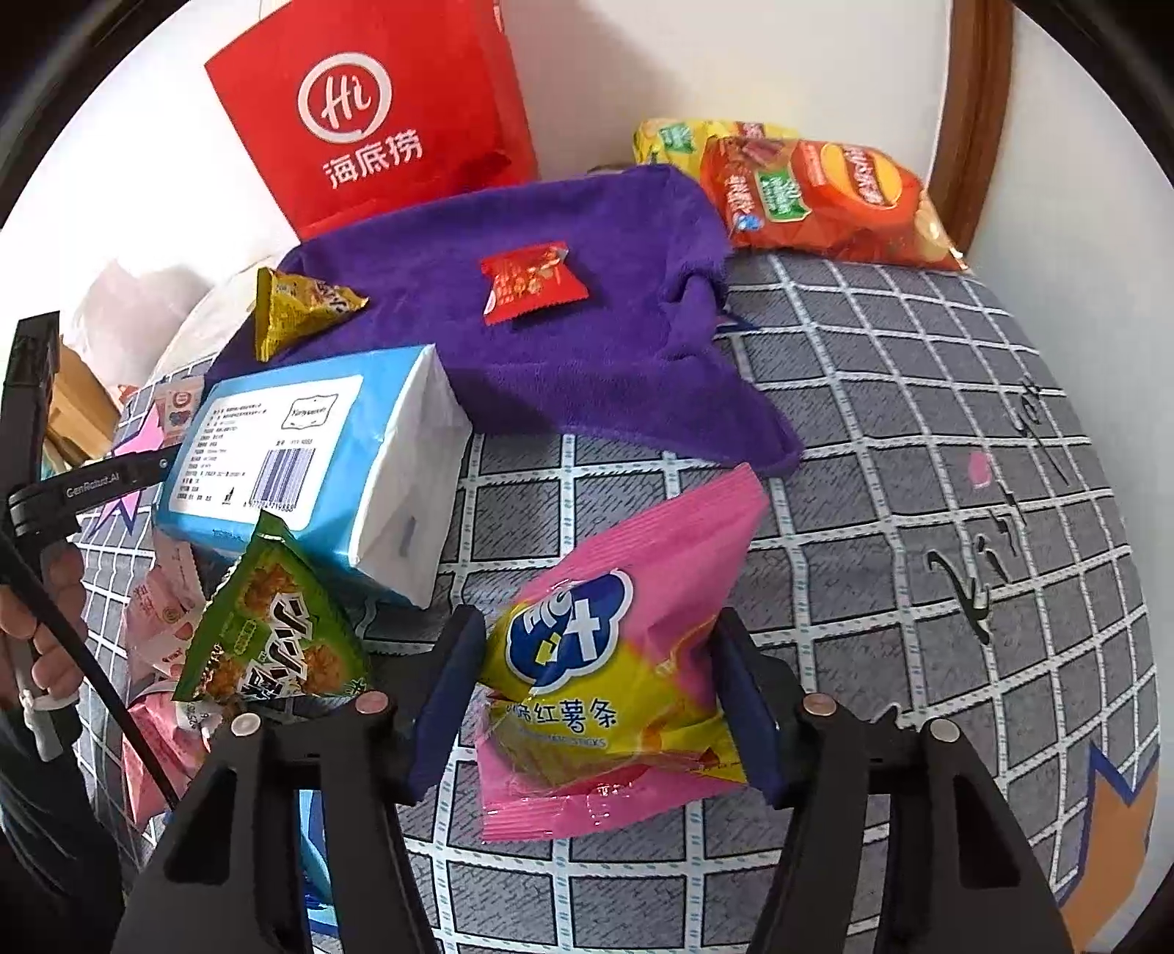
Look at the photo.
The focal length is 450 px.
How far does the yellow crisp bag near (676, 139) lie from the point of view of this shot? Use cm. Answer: 27.1
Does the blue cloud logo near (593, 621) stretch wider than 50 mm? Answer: no
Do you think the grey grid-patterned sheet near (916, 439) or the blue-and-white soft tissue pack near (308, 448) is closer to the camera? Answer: blue-and-white soft tissue pack
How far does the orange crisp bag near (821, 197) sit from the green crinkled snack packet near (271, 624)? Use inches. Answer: 14.2
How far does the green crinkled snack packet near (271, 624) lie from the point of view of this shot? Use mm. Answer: 109
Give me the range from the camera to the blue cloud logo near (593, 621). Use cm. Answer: 9.6
